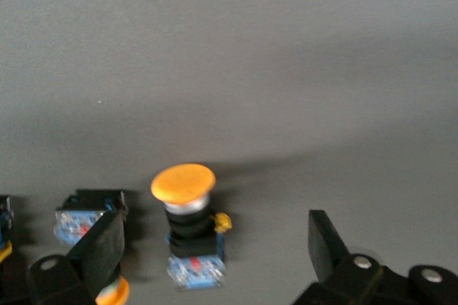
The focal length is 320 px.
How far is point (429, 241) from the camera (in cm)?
23.7
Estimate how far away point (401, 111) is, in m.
0.21
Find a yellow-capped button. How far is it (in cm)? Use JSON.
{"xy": [181, 184], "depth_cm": 20.4}
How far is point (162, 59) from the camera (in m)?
0.20
